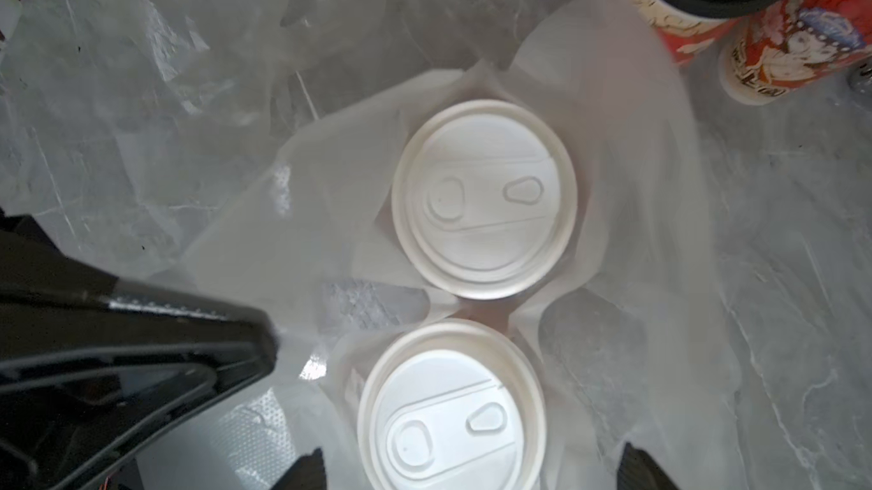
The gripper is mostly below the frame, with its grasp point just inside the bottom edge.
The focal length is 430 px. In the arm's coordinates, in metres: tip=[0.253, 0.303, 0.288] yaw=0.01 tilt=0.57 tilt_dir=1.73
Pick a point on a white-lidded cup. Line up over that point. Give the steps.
White-lidded cup: pixel (453, 399)
Going straight down, the gripper lands at: (484, 382)
Offset right in the picture ≈ -0.014 m
Offset up in the picture ≈ -0.008 m
Picture right, in the arm's axes = (cos(yaw), sin(yaw)) = (cos(0.01), sin(0.01)) = (1.000, 0.010)
Picture up, in the arm's axes = (-sin(yaw), cos(yaw)) = (-0.010, 1.000)
Move = offset right · picture right + offset up · picture up = -0.014 · (1.000, 0.010) + (-0.008) · (-0.010, 1.000) = (-0.014, -0.008) m
New position = tip + move = (0.253, 0.303) + (-0.014, -0.008) = (0.239, 0.295) m
Distance to move = √((-0.014)² + (-0.008)²) = 0.016 m
Lined up already (within 0.02 m)? 0.016 < 0.02, so yes
